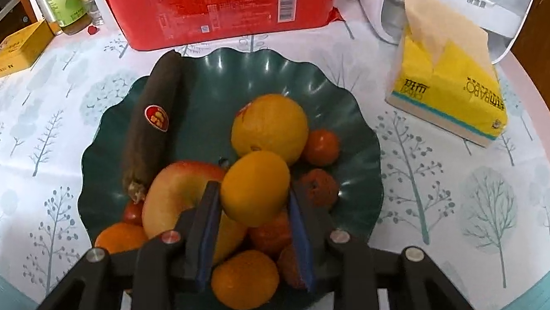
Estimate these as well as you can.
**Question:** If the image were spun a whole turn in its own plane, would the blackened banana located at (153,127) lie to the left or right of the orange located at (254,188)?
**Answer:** Left

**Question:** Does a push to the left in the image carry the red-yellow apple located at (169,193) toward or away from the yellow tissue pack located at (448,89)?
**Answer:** Away from

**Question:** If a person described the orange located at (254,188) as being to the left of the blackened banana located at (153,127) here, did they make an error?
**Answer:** Yes

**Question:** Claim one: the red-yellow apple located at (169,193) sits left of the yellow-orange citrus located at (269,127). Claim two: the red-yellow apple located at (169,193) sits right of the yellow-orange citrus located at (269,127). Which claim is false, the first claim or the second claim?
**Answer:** The second claim

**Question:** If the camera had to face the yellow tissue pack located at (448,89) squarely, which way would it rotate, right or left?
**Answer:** Right

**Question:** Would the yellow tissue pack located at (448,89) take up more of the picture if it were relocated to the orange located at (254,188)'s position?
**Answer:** Yes

